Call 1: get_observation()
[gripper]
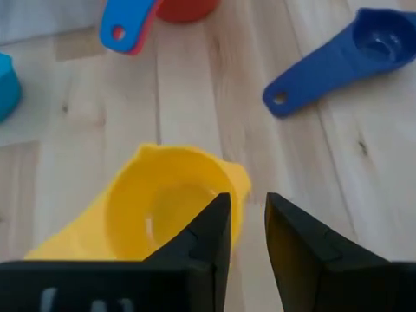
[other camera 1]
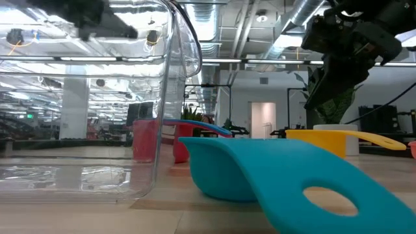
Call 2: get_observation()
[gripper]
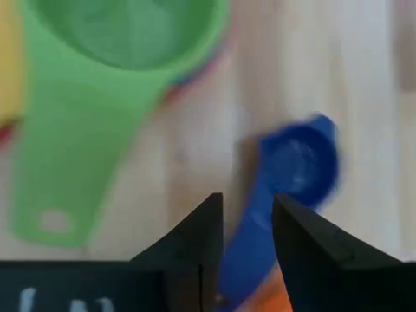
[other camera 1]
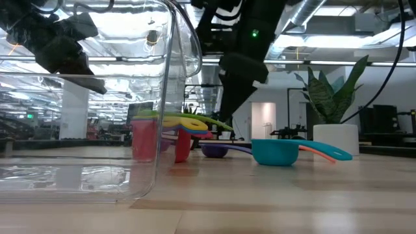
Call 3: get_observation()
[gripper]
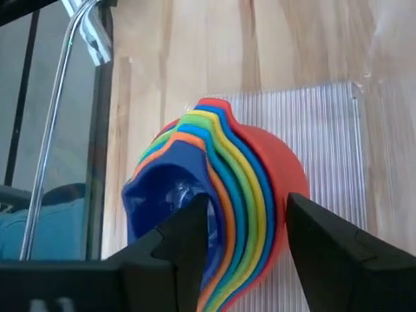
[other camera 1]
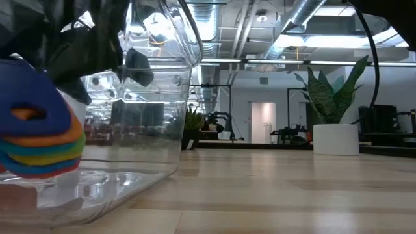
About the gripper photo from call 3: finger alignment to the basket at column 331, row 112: right: 6.0 centimetres, up: 1.9 centimetres
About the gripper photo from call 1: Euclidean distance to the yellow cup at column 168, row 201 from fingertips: 9.4 centimetres
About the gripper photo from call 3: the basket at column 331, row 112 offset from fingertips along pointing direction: 8.4 centimetres
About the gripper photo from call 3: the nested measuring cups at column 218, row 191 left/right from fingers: left: 1.2 centimetres
